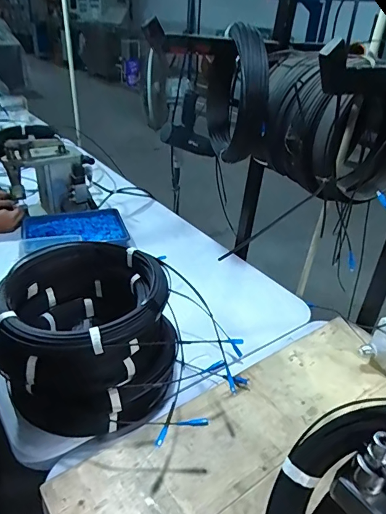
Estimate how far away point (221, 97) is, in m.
0.95
